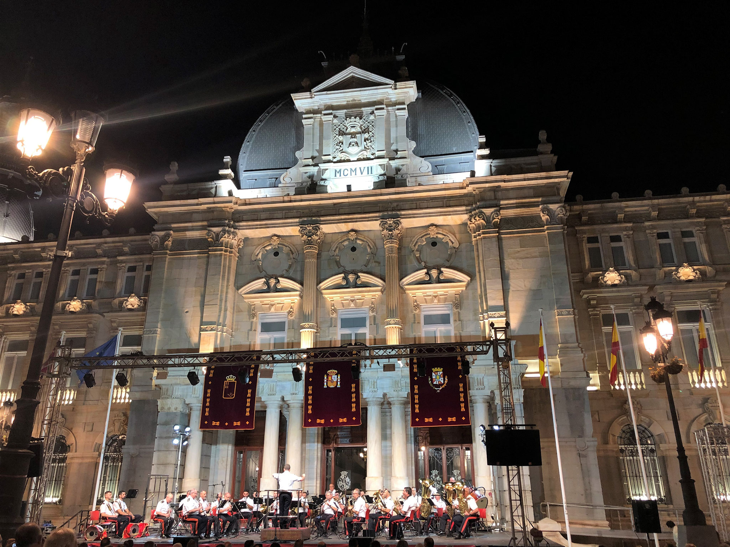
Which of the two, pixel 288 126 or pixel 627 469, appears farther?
pixel 288 126

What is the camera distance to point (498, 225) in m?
26.6

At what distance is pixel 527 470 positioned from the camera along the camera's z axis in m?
22.4

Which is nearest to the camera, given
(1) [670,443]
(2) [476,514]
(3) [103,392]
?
(2) [476,514]

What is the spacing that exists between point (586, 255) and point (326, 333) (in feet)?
44.1

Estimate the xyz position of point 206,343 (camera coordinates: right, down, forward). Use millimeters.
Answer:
(-7194, 3173, 26312)

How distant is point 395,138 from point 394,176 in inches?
86.3

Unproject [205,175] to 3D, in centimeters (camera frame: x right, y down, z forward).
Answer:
(-847, -522, 3084)

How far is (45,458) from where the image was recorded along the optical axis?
17703 mm

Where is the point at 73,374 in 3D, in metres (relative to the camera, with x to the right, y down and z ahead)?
(-15.64, 5.43, 31.22)

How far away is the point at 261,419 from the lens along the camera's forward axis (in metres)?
26.9

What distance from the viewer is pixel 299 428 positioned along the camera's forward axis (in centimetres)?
2456

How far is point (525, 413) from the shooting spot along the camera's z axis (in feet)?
83.7

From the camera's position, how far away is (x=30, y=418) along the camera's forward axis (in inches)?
367

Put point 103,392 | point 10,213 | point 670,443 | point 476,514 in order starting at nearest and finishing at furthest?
point 476,514 → point 670,443 → point 103,392 → point 10,213

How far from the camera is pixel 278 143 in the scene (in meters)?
31.6

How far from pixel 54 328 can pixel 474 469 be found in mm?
23931

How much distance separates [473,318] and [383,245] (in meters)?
5.51

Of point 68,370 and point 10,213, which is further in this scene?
point 10,213

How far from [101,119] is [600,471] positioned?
24.0m

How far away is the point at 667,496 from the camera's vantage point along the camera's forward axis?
24.6 meters

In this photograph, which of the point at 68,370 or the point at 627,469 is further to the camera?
the point at 627,469

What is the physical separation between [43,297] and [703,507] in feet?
114
